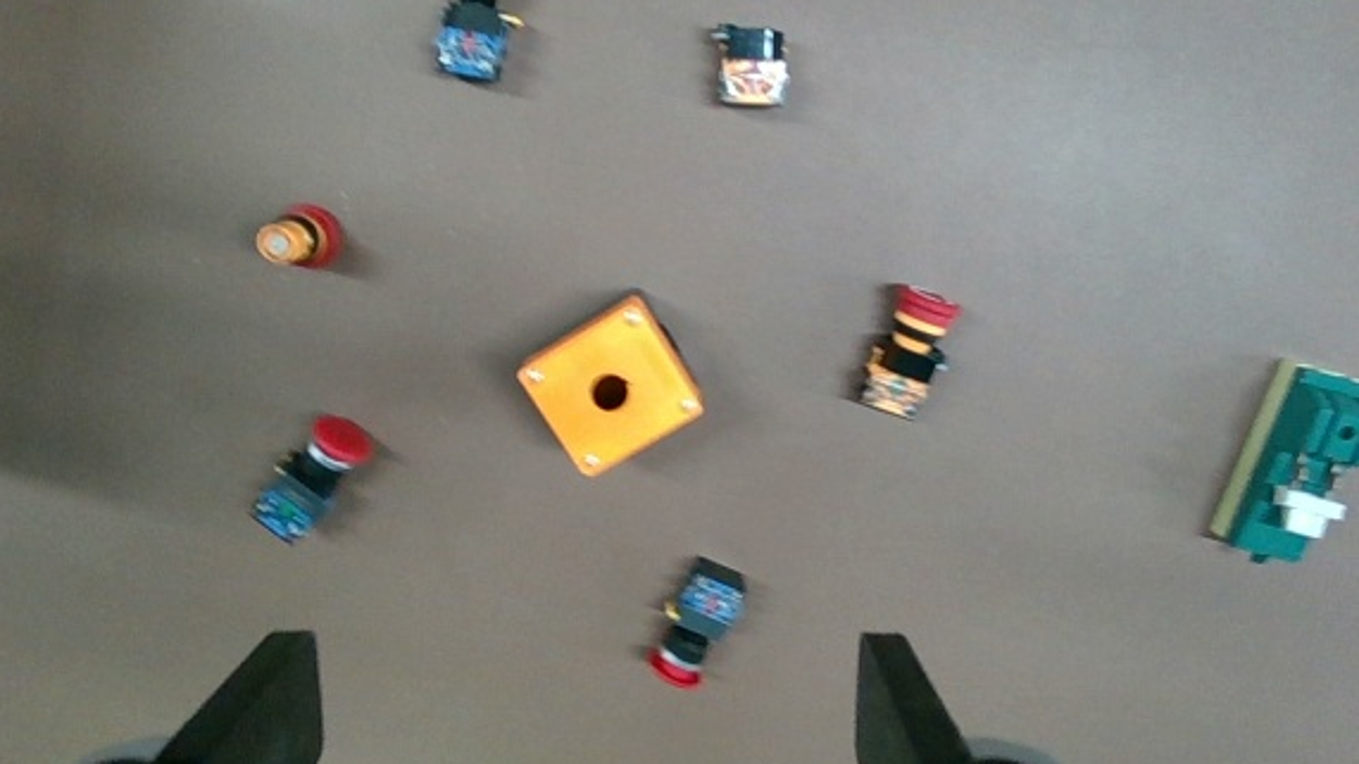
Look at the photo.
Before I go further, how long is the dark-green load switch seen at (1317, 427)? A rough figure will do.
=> around 5 in
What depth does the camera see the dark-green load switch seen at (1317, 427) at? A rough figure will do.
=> around 21 in
